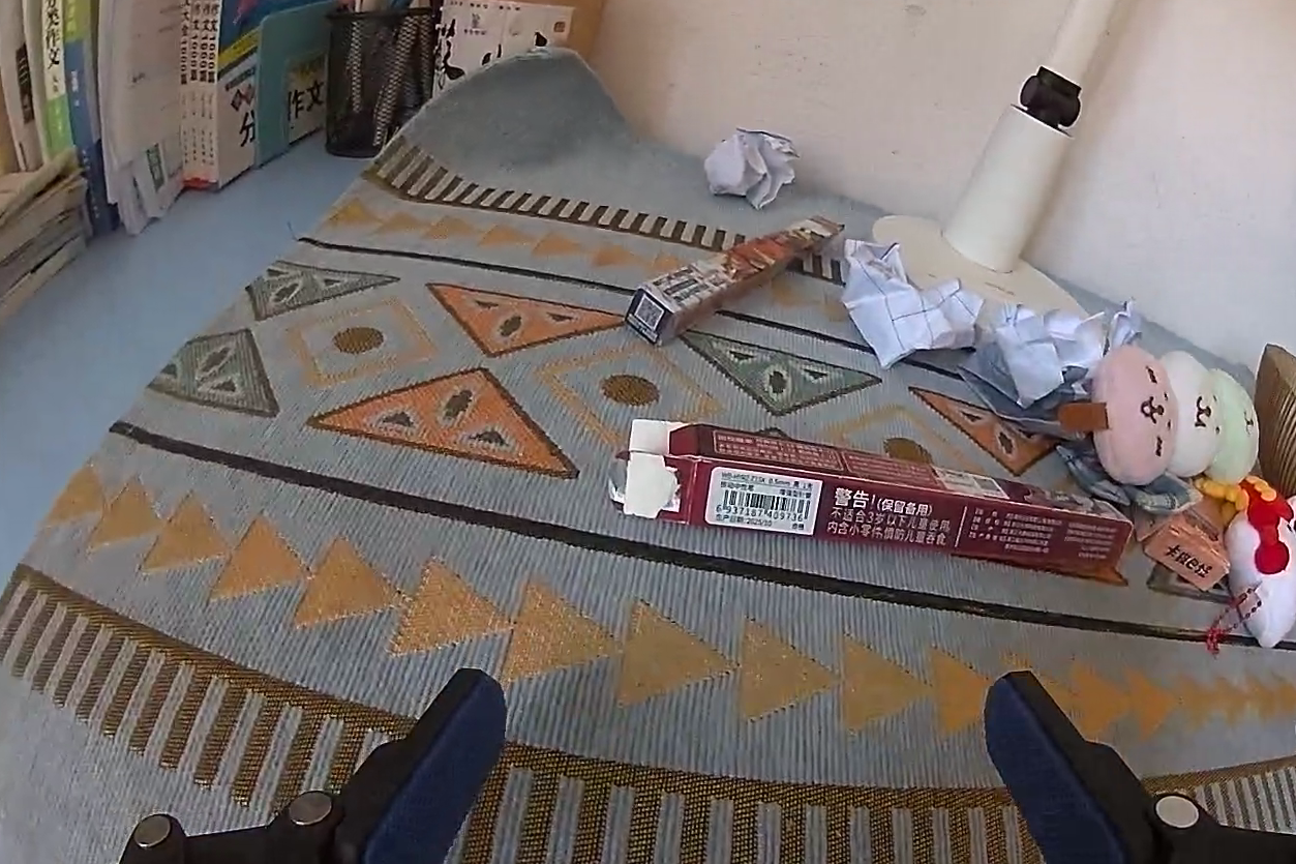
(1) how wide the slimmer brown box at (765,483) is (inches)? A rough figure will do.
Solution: Width-wise, the slimmer brown box at (765,483) comes in at 1 inch.
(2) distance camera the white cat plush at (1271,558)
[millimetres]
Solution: Seen from the camera, the white cat plush at (1271,558) lies at a depth of 191 millimetres.
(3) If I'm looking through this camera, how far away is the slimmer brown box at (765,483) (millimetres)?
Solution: Measured from the camera, the slimmer brown box at (765,483) is 171 millimetres away.
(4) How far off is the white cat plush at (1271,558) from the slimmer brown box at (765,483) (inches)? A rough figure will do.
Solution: The direct distance between the slimmer brown box at (765,483) and the white cat plush at (1271,558) works out to 8 inches.
